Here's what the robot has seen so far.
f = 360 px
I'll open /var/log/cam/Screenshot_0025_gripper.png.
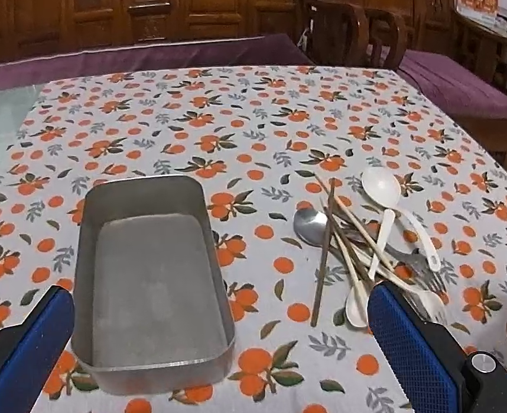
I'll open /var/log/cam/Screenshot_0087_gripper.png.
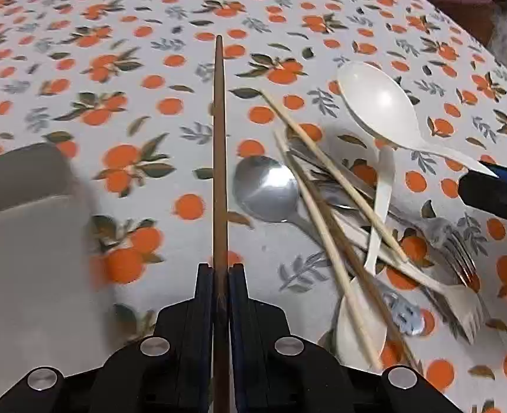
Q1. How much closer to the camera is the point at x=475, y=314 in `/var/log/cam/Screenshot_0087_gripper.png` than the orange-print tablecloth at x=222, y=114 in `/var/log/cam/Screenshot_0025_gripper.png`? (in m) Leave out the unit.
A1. 0.400

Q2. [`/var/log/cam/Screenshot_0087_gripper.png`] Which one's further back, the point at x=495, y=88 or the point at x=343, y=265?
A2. point at x=495, y=88

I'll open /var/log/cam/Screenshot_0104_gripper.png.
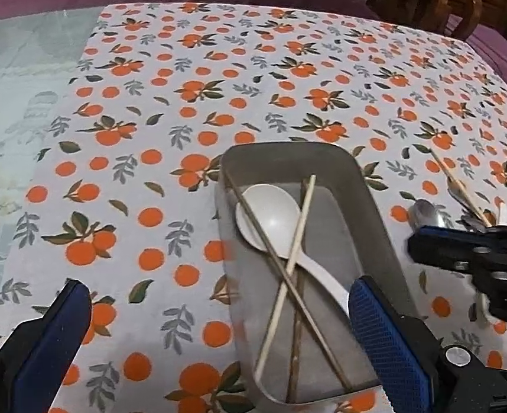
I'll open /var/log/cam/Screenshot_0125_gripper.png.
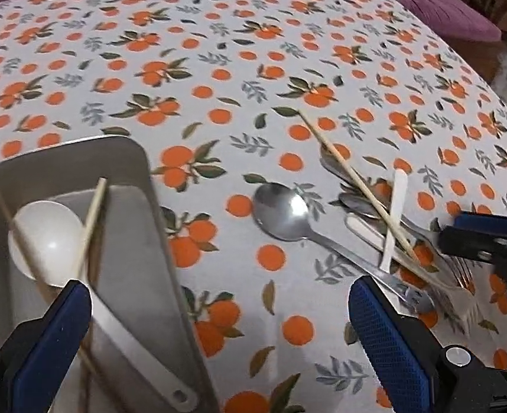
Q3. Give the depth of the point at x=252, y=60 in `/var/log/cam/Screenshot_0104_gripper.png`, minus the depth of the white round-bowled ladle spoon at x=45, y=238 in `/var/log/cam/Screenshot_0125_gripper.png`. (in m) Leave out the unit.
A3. 0.279

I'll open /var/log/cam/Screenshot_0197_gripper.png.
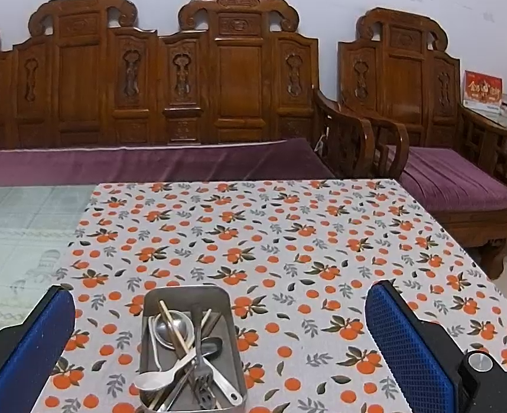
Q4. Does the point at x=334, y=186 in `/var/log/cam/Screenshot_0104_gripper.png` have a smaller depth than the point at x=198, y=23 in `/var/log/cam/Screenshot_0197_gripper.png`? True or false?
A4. true

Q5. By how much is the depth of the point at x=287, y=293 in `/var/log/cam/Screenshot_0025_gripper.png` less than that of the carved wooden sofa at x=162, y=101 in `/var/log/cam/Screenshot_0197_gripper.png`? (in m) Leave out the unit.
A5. 1.125

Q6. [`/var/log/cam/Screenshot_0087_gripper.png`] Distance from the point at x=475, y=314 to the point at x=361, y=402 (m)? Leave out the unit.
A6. 0.180

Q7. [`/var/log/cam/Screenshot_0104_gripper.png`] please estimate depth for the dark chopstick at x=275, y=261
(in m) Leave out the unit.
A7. 0.285

